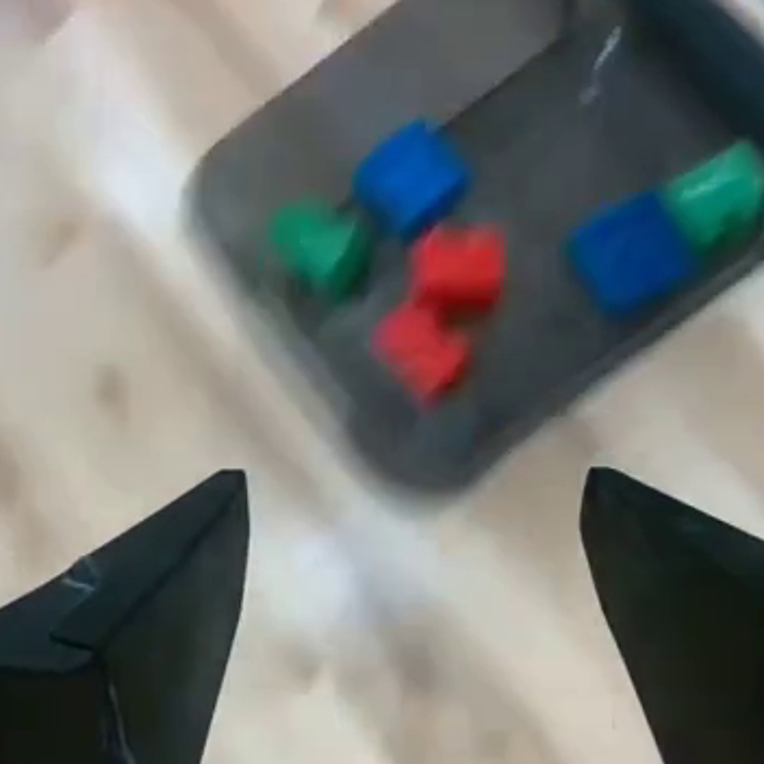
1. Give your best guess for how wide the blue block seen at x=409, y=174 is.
Probably around 3.9 centimetres.
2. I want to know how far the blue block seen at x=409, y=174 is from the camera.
The camera is 28.1 centimetres from the blue block seen at x=409, y=174.
